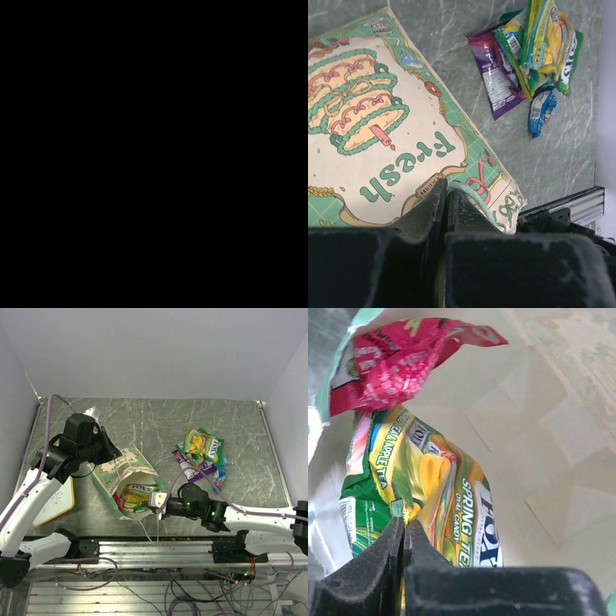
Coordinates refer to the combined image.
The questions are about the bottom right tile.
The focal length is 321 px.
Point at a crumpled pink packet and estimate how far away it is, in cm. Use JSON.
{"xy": [396, 362], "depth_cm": 15.7}
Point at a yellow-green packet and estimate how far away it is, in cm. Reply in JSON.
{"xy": [433, 497], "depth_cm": 17.5}
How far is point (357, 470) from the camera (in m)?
0.162
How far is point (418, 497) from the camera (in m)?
0.165
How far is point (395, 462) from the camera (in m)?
0.165
